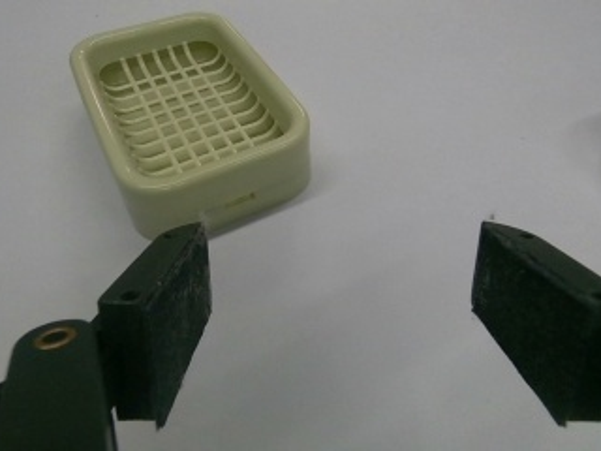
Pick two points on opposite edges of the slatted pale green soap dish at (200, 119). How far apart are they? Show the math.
Real span ≈ 8.3 cm
Edge pixels: (106, 152), (280, 81)
Span in the image = √((280 - 106)² + (152 - 81)²) = 188 px
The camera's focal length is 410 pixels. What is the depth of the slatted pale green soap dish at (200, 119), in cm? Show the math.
Depth = focal length × real span / span in the image = 410 × 8.3 / 188 = 18.1 cm
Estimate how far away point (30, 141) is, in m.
0.210
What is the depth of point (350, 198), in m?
0.193
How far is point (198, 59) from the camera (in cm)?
23.5
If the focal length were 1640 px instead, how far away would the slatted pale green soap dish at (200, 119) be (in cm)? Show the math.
Depth = focal length × real span / span in the image = 1640 × 8.3 / 188 = 72.4 cm
